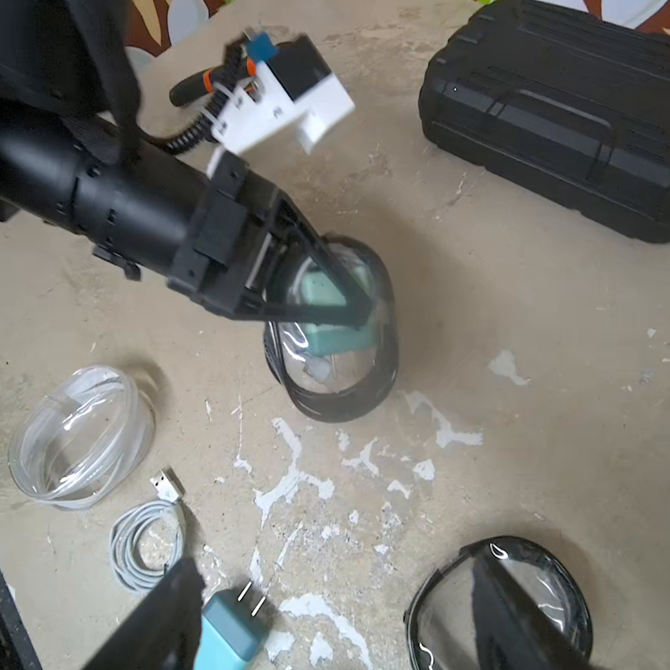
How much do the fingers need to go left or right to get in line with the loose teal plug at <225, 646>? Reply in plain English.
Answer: Approximately 67 mm left.
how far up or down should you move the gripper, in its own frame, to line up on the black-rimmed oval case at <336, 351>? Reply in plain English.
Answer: Move the gripper 27 mm down.
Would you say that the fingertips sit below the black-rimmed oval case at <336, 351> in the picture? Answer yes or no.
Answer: Yes.
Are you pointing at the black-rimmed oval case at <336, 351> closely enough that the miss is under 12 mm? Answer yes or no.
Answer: no
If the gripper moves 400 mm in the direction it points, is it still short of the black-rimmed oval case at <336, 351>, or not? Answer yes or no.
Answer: no
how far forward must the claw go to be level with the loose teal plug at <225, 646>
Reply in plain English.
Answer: Approx. 89 mm.
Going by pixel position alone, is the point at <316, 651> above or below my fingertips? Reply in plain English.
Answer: The point at <316, 651> appears below the fingertips in the picture.
